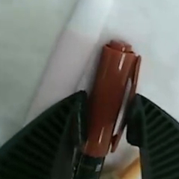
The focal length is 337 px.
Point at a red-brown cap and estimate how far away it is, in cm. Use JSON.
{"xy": [114, 74], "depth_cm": 12.5}
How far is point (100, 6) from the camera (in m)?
0.118
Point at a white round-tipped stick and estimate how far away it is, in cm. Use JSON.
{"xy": [82, 25], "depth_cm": 12.2}
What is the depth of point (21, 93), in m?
0.135
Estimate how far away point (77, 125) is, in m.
0.116
